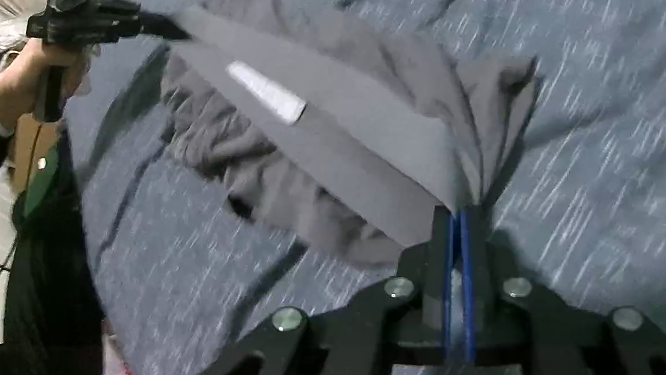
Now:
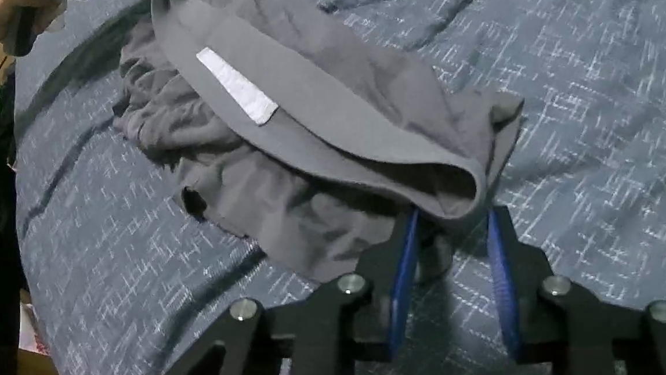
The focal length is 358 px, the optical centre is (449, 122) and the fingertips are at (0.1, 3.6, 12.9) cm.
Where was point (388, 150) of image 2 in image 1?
[406, 132]
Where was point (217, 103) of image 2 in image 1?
[253, 110]
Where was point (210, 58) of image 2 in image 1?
[242, 70]
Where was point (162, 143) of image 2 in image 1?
[206, 159]
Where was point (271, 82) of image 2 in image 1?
[297, 82]
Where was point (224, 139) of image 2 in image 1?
[260, 144]
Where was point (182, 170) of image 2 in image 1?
[229, 180]
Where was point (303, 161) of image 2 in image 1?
[331, 152]
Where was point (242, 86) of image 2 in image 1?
[273, 90]
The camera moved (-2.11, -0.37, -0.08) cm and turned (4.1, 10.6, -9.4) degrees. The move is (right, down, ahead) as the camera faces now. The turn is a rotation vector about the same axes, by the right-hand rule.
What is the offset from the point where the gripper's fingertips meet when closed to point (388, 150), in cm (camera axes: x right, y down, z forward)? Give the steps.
Match in image 1: (406, 132)
Lens distortion: small
With the camera's turn undone = (406, 132) rotated by (-4.1, -10.6, 9.4) degrees = (333, 146)
Disparity in x = 333 - 388 = -55 px
Pixels from centre = 333 - 449 = -116 px
Depth = (focal length × move right - pixels from centre × move ahead) / disparity = (358 × (-2.11) - (-116) × (-0.08)) / (-55) = (-755.38 - 9.28) / (-55) = -764.66 / (-55) = 13.9 cm
Right of the camera = (x - centre x) × depth / focal length = (388 - 449) × 13.9 / 358 = -2.4 cm
Down from the camera = (y - centre y) × depth / focal length = (150 - 122) × 13.9 / 358 = 1.1 cm
Offset = (right, down, depth) - fingertips = (-2.4, 1.1, 13.9) - (0.1, 3.6, 12.9) = (-2.5, -2.5, 1.0) cm
Is that point where the fingertips would close? no
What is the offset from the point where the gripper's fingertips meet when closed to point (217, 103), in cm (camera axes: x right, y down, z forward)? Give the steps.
Match in image 1: (253, 110)
Lens distortion: too large to triangulate
Depth ≈ 16.4 cm
Right of the camera ≈ -12.6 cm
Down from the camera ≈ -1.1 cm
Offset = (right, down, depth) - fingertips = (-12.6, -1.1, 16.4) - (0.1, 3.6, 12.9) = (-12.7, -4.7, 3.5) cm
Is that point where the fingertips would close? no
